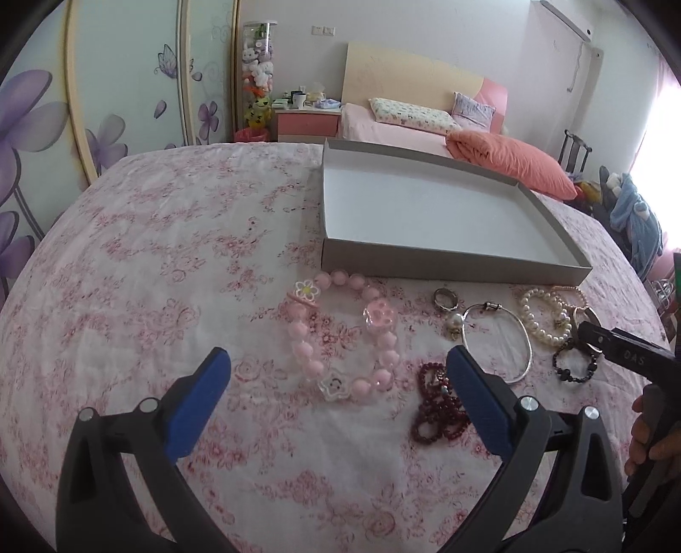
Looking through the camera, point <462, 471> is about 11 cm away.
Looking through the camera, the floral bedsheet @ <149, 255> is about 19 cm away.
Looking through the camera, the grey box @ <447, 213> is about 28 cm away.
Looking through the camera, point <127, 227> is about 21 cm away.
